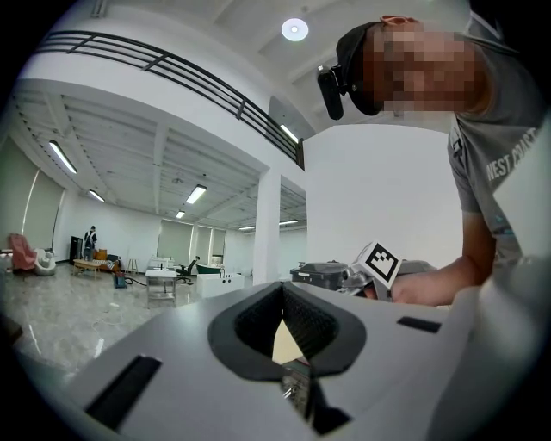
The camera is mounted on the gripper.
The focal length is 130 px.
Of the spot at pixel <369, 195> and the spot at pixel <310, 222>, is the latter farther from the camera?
Yes
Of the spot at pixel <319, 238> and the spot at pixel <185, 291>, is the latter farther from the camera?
Yes
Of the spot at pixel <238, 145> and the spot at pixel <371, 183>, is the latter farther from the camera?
Yes
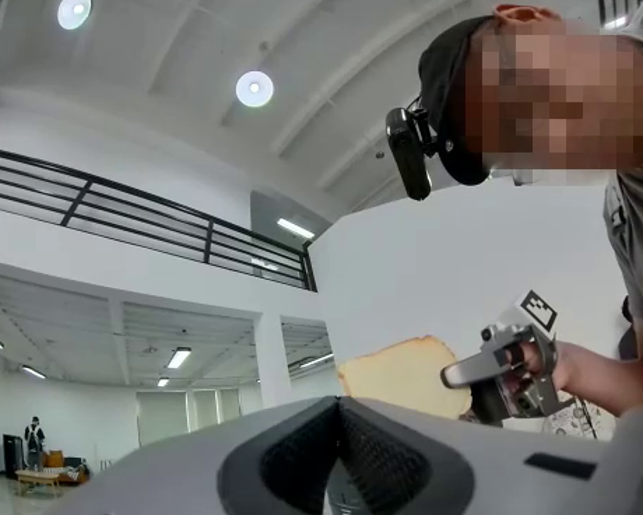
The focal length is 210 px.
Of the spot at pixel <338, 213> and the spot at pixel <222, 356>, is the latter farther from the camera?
No
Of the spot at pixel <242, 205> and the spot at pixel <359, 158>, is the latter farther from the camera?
Yes
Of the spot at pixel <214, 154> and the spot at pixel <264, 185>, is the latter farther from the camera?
Yes
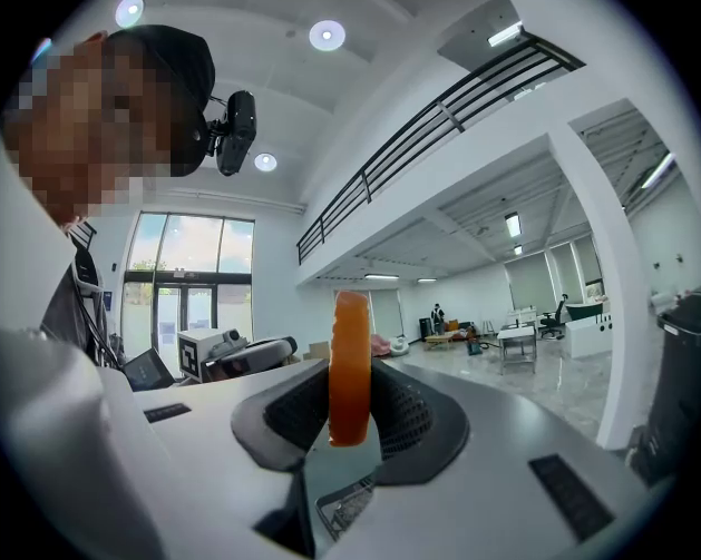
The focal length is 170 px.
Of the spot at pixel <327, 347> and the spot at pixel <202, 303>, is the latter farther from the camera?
No
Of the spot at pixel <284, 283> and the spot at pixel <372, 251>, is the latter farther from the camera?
No
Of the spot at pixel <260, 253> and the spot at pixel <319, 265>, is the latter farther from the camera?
No
